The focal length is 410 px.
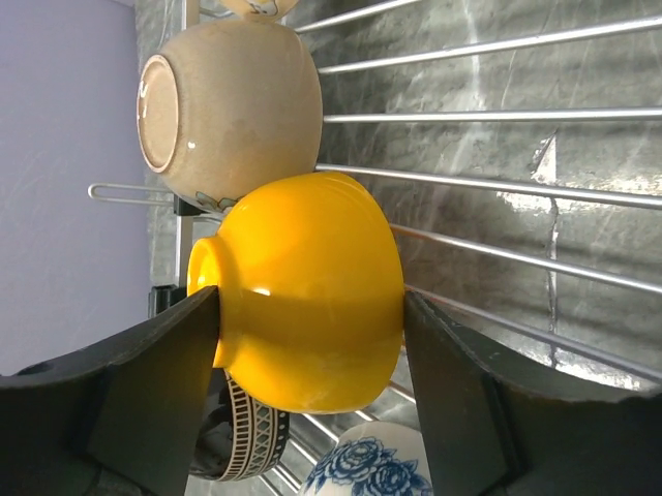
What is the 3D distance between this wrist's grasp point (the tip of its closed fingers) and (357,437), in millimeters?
77

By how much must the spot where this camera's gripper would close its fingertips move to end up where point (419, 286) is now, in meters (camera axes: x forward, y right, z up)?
(0.073, 0.055, -0.002)

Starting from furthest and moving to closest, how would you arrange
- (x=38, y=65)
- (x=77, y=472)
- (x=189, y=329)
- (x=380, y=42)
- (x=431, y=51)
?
(x=38, y=65) → (x=380, y=42) → (x=431, y=51) → (x=189, y=329) → (x=77, y=472)

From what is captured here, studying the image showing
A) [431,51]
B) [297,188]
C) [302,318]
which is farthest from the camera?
[431,51]

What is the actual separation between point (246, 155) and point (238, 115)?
19 millimetres

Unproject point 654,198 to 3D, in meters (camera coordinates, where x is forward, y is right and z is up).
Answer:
(0.140, 0.113, 0.018)

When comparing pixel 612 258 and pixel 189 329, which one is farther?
pixel 612 258

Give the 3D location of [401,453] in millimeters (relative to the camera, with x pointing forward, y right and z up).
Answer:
(161, 29, -81)

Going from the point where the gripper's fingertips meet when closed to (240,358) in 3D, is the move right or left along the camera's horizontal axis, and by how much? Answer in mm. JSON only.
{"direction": "left", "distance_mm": 25}

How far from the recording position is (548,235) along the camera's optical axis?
171 mm

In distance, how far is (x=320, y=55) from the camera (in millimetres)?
268

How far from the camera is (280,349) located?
0.133 metres

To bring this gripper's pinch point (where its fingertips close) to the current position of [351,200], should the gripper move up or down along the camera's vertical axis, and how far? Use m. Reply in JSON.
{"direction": "up", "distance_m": 0.036}

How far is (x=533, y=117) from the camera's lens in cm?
17.1

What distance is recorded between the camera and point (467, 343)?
0.094m

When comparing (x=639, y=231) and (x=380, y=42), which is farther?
(x=380, y=42)

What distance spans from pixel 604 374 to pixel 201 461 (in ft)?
0.499

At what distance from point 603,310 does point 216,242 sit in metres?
0.152

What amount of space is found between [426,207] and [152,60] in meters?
0.159

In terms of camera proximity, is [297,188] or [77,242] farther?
[77,242]

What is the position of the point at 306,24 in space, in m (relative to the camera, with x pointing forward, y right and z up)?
(0.276, -0.016, 0.155)

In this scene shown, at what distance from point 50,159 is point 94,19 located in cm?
20.5

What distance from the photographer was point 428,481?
82 millimetres

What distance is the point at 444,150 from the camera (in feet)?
0.672

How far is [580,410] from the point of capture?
38 millimetres

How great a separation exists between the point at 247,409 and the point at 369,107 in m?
0.189

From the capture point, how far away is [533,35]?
16.8 cm
